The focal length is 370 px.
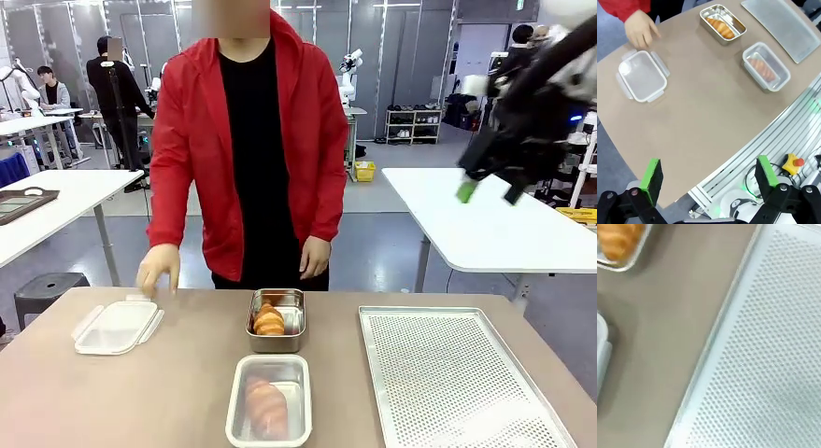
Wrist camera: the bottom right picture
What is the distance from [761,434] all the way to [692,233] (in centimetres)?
32.0

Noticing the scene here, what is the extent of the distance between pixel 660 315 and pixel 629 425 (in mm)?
178

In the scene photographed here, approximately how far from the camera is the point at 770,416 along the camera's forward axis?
51.3 centimetres

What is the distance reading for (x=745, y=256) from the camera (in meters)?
0.532

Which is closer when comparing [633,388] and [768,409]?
[768,409]

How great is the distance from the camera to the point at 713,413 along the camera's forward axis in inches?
20.95

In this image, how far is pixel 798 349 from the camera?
51.2 centimetres

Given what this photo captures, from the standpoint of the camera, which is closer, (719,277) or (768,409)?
(768,409)

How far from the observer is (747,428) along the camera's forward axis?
20.43 inches

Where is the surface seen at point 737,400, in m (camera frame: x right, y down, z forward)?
(0.041, 0.092, 0.526)

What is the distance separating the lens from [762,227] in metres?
0.534

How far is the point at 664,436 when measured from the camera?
0.547 meters

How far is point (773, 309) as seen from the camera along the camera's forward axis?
0.525 meters

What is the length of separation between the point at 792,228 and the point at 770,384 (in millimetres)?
234

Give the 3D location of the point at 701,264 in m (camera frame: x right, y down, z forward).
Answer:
(-0.012, -0.109, 0.556)

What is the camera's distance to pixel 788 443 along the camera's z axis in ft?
1.651

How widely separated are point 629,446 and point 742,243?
358 millimetres

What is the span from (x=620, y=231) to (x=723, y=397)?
29.7 centimetres

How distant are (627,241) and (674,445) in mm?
320

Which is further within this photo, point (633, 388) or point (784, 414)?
point (633, 388)

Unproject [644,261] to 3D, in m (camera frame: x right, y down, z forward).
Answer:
(-0.102, -0.119, 0.577)
